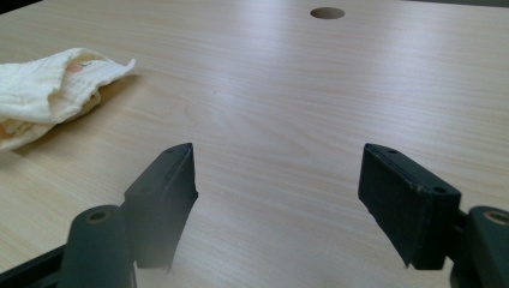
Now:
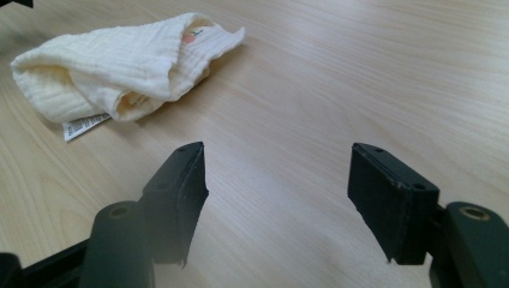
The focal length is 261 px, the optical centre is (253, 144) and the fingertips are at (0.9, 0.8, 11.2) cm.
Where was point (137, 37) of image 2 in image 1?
[17, 71]
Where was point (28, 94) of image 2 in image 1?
out of view
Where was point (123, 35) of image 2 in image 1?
[1, 71]
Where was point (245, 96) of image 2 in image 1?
[136, 115]
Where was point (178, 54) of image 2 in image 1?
[61, 81]
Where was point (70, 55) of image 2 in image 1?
out of view
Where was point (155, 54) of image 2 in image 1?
[35, 83]
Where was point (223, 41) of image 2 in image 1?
[113, 70]
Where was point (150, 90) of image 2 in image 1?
[27, 113]
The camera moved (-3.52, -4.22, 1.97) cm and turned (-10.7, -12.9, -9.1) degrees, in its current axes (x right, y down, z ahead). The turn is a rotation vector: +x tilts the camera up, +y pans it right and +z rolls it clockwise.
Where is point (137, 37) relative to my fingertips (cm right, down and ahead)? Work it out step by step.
Same point in image 1: (17, 71)
Lens distortion: small
Corrected for the turn = (17, 71) rotated by (10.7, 12.9, 9.1) degrees = (110, 1)
Disparity in y = 1 − 37 = -36 px
Pixels from centre = 1 − 144 = -143 px
Depth = (focal length × move down − pixels from centre × move ahead) ÷ disparity = (261 × (-4.22) − (-143) × 1.97) ÷ (-36) = (-1101.42 − (-281.71)) ÷ (-36) = -819.71 ÷ (-36) = 22.8 cm
Right of the camera = (x − centre x) × depth ÷ focal length = (137 − 253) × 22.8 ÷ 261 = -10.1 cm
Down from the camera = (y − centre y) × depth ÷ focal length = (37 − 144) × 22.8 ÷ 261 = -9.3 cm
From the fingertips = (right, down, depth) − fingertips = (-10.1, -9.3, 22.8) − (0.9, 0.8, 11.2) = (-11.0, -10.1, 11.6) cm
Between the fingers? no
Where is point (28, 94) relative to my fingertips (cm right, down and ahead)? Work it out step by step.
Same point in image 1: out of view, so can't triangulate
Depth ≈ 21.4 cm
Right of the camera ≈ -18.6 cm
Down from the camera ≈ -4.2 cm
From the fingertips = (right, down, depth) − fingertips = (-18.6, -4.2, 21.4) − (0.9, 0.8, 11.2) = (-19.5, -5.0, 10.2) cm
Between the fingers? no
